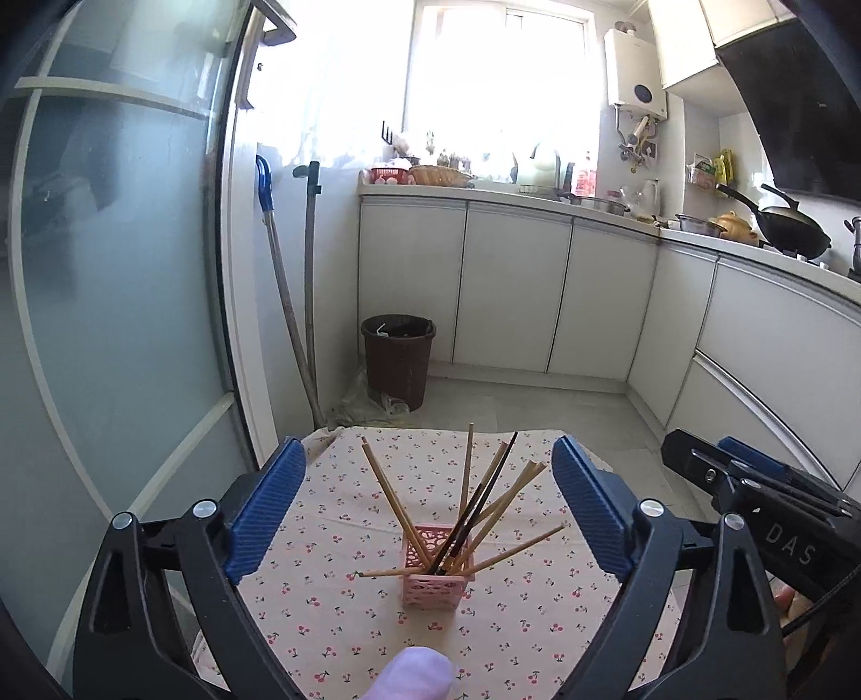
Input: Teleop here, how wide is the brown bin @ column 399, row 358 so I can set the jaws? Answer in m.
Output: 0.216 metres
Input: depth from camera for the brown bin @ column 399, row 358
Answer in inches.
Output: 41.7 inches
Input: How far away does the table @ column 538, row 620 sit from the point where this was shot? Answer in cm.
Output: 29.5 centimetres
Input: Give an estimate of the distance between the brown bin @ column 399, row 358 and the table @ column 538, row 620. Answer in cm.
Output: 85.8 centimetres
